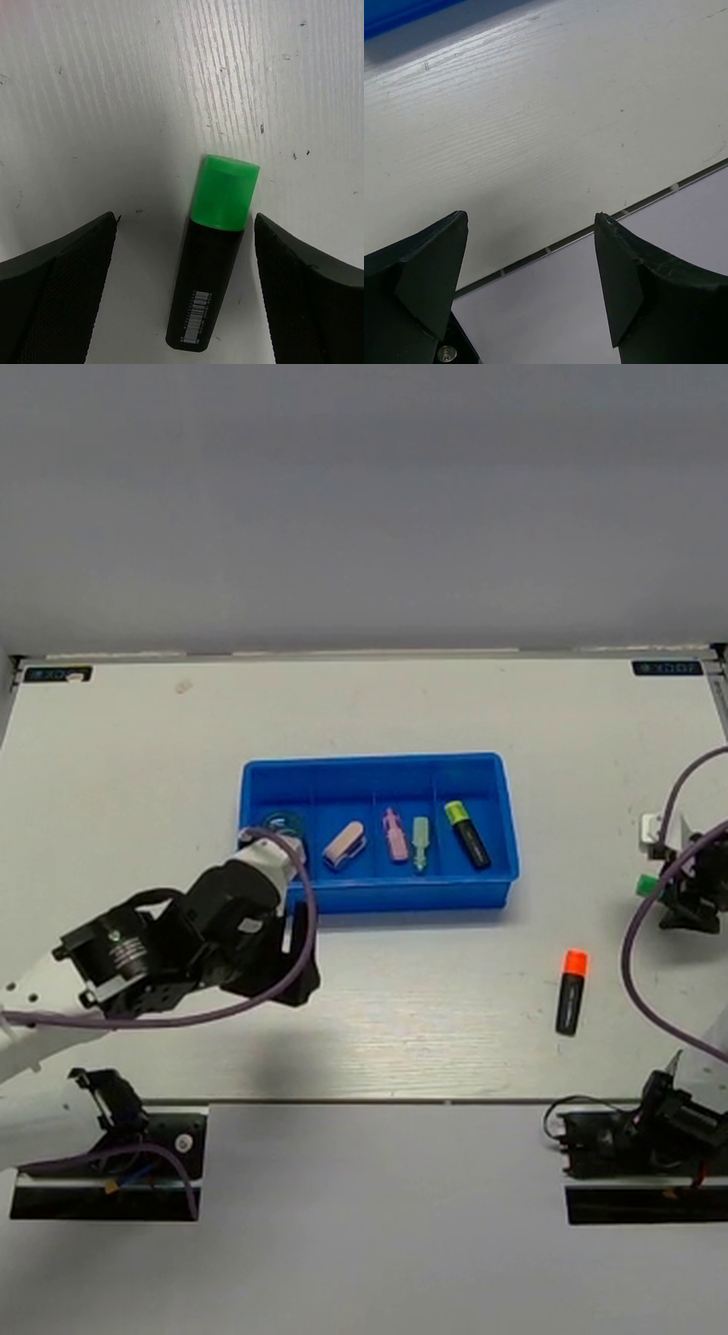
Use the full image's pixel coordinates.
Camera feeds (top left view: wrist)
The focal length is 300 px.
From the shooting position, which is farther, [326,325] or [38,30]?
[38,30]

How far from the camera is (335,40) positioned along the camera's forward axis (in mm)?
137

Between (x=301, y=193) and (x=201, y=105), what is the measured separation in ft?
0.225

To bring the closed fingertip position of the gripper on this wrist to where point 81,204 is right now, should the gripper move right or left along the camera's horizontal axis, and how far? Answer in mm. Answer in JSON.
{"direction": "left", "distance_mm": 51}

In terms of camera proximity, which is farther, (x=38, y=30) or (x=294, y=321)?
(x=38, y=30)

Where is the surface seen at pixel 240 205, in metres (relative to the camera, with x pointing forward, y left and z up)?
(0.137, -0.027, -0.011)

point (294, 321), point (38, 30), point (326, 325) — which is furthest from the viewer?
point (38, 30)

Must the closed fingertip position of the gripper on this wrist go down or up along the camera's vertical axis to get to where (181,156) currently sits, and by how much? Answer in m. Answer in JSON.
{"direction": "up", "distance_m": 0.032}

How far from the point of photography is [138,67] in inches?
5.43

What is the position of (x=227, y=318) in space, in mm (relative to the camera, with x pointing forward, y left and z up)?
(165, -26, -77)

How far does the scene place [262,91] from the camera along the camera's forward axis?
14.1cm

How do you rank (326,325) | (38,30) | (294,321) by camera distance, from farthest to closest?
(38,30) > (294,321) > (326,325)

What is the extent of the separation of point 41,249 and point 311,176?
0.416 feet

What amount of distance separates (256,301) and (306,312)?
0.302 ft

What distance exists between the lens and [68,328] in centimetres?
9.8

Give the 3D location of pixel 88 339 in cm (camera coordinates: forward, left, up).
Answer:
(11.8, 3.7, -6.3)

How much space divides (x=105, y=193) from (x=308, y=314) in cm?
10.6

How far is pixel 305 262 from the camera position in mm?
85

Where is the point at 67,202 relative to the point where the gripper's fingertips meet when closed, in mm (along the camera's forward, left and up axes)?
(1, 58, 8)

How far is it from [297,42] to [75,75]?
0.342 ft

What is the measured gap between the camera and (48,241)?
15.4 centimetres

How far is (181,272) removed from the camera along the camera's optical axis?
14.8 centimetres

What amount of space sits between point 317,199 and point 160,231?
8.4cm

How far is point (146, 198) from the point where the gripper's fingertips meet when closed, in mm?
21

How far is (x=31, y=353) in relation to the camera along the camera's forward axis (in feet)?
0.256

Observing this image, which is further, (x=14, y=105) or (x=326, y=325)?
(x=14, y=105)

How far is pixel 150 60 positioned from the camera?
0.137m
